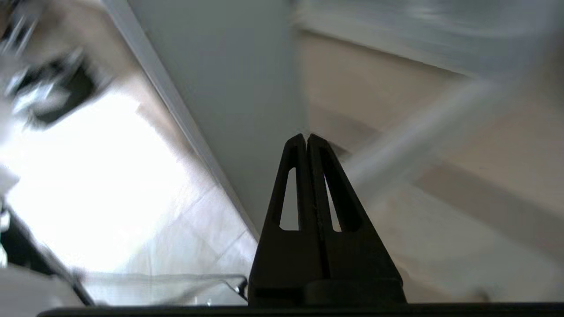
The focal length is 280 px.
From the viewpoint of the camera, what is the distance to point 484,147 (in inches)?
15.22

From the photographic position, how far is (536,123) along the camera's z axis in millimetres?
383

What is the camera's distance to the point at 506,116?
39.7cm

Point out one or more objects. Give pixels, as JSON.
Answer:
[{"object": "blurred white panel", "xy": [228, 88]}]

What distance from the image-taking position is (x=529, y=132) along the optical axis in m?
0.380

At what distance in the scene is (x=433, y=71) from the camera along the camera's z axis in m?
0.475

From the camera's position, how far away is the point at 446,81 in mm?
461
